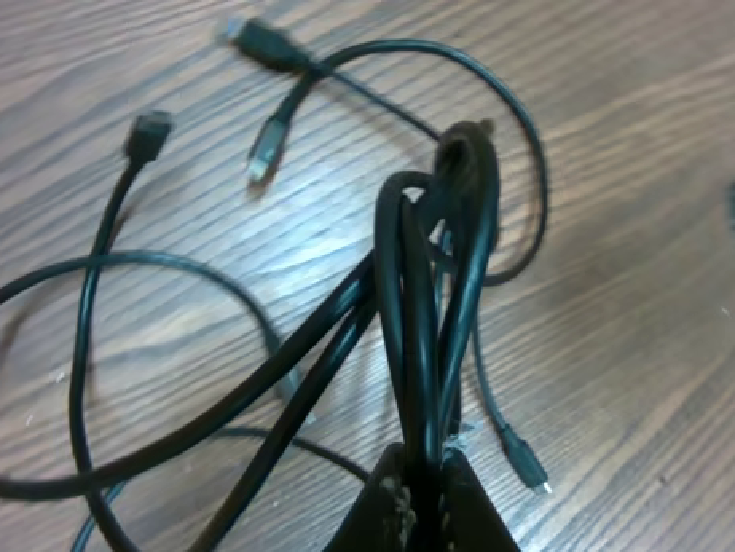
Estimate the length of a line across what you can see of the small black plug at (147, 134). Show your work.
Physical size ≈ 2.6 cm
Edge pixels: (135, 161), (159, 110)
Size in the image = sqrt((159 - 135)^2 + (161 - 110)^2) = 56 px
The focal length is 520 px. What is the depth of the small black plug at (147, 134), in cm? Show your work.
Depth = focal length * physical size / size in the image = 520 * 2.6 / 56 = 24.1 cm
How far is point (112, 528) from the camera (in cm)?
21.4
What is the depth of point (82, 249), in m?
0.223
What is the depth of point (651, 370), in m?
0.290
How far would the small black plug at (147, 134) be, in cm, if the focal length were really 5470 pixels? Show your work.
Depth = focal length * physical size / size in the image = 5470 * 2.6 / 56 = 254.0 cm
